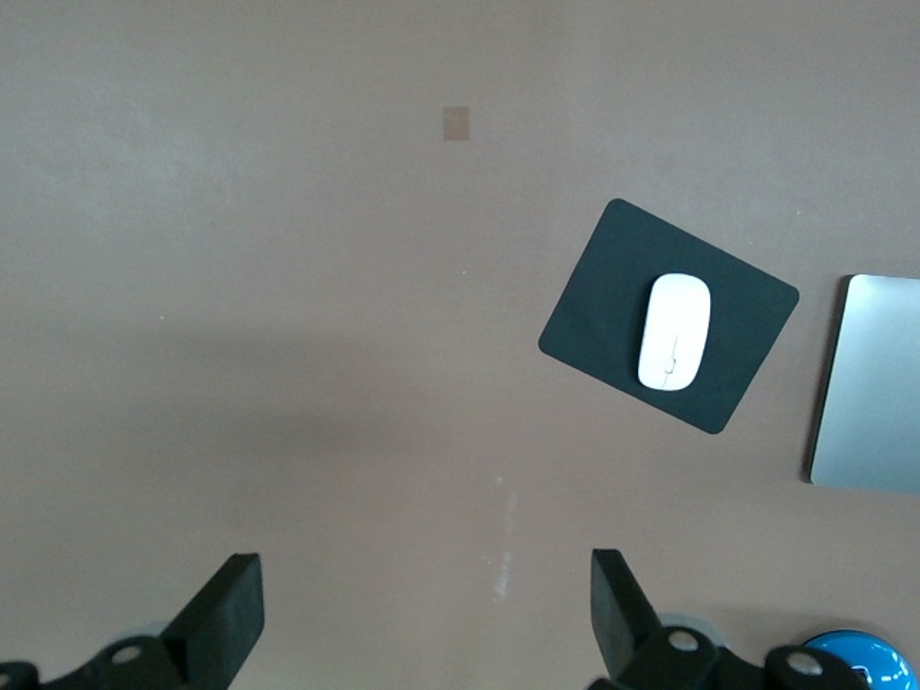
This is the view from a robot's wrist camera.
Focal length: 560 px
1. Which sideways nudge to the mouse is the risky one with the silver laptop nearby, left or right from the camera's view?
right
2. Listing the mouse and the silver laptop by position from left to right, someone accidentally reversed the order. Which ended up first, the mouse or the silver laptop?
the silver laptop
